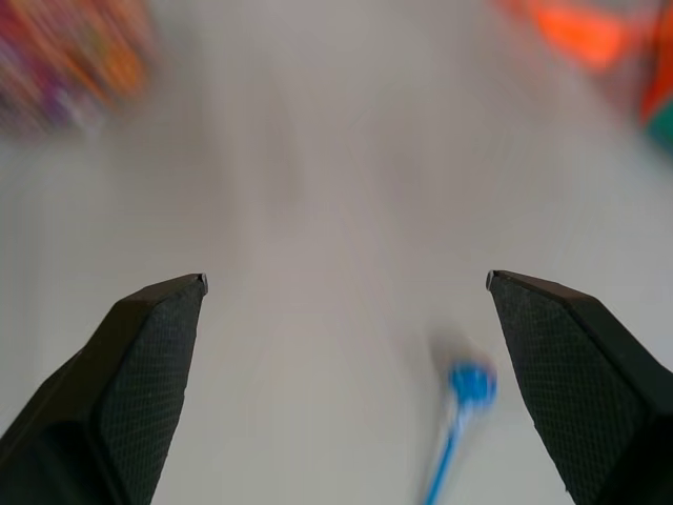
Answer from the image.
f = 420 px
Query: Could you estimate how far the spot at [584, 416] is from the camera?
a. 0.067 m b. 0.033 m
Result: a.
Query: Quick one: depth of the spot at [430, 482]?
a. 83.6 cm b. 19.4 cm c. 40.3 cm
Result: b.
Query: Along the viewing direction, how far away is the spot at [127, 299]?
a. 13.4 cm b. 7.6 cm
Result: b.
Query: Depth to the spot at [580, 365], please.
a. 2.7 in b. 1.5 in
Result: a.
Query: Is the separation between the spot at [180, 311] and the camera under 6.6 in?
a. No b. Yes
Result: b.
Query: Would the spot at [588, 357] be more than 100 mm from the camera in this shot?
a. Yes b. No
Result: b.
